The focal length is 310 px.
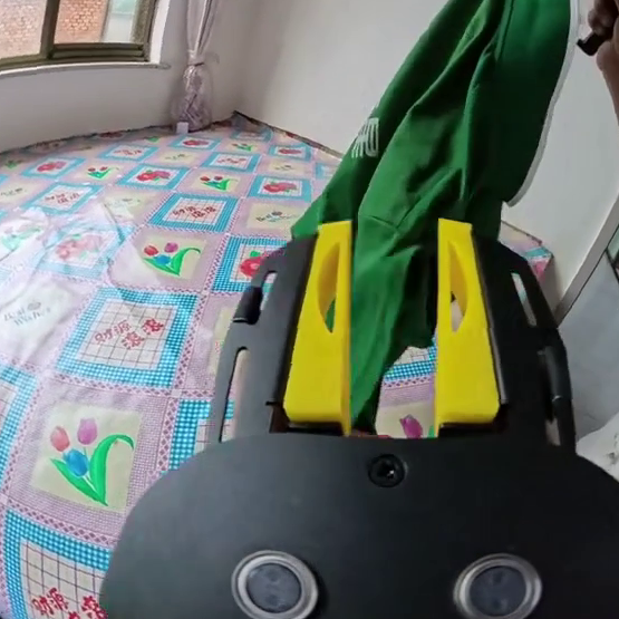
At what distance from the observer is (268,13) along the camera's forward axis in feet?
4.73

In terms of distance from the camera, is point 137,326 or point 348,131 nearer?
point 137,326

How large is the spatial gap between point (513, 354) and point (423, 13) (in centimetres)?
168.2

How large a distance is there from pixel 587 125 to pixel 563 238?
0.53 metres

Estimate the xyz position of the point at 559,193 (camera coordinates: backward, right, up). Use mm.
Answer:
(-992, 1068, 462)

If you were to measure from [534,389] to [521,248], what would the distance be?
1.40m

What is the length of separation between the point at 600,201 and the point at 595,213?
2.44 inches

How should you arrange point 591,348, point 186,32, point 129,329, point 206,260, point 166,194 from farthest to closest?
point 591,348
point 186,32
point 166,194
point 206,260
point 129,329

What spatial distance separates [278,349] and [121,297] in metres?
0.75

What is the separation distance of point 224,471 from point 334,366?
35mm

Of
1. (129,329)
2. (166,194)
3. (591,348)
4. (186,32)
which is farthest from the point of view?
(591,348)

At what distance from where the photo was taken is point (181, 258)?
835mm

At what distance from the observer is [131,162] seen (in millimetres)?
1266

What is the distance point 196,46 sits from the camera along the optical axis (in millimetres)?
1394

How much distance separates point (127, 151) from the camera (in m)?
1.36

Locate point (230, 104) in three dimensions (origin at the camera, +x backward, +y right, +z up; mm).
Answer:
(-1897, -639, 1368)

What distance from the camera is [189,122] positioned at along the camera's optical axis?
1.71 metres

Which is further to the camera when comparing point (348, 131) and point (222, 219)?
point (348, 131)

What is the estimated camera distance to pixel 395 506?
4.9 cm

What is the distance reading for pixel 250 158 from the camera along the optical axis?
1470 millimetres

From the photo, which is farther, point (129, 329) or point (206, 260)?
point (206, 260)

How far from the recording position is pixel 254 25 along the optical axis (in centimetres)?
153.9

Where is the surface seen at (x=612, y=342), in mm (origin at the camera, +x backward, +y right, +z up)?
(-1829, 2450, -462)
